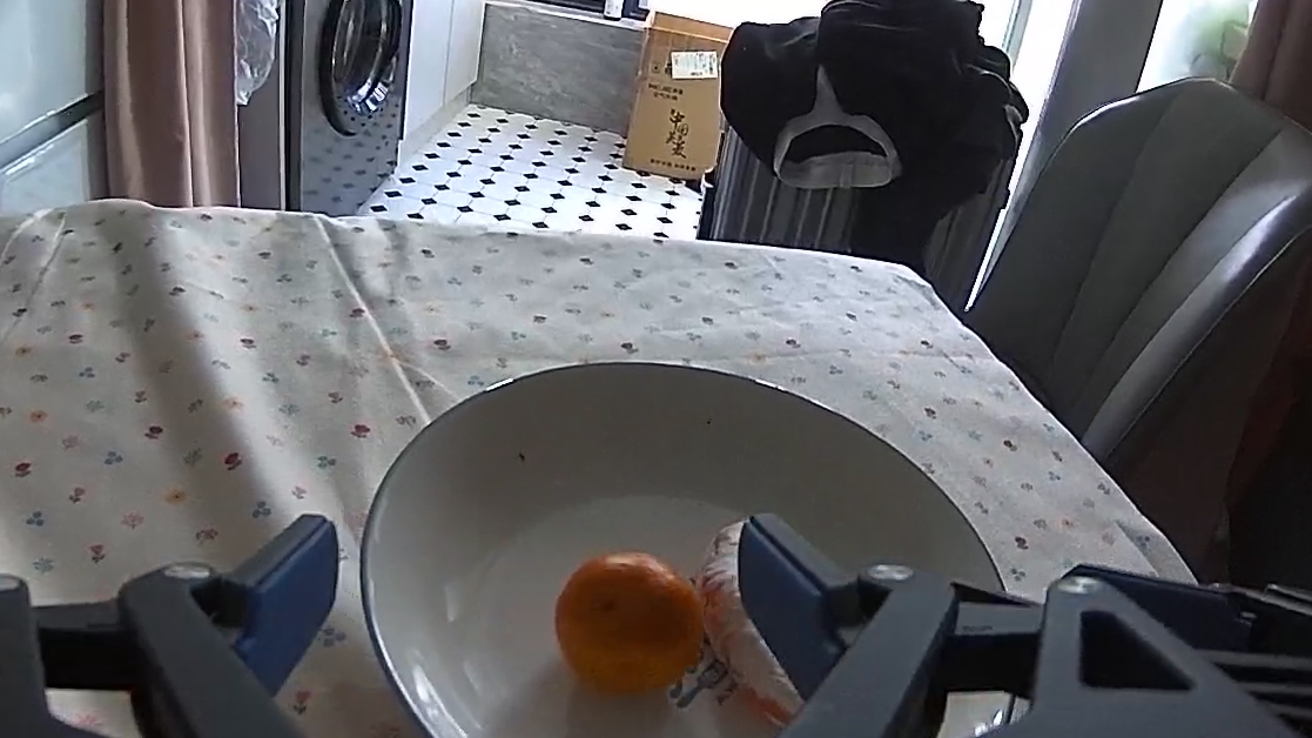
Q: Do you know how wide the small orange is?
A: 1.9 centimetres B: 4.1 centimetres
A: B
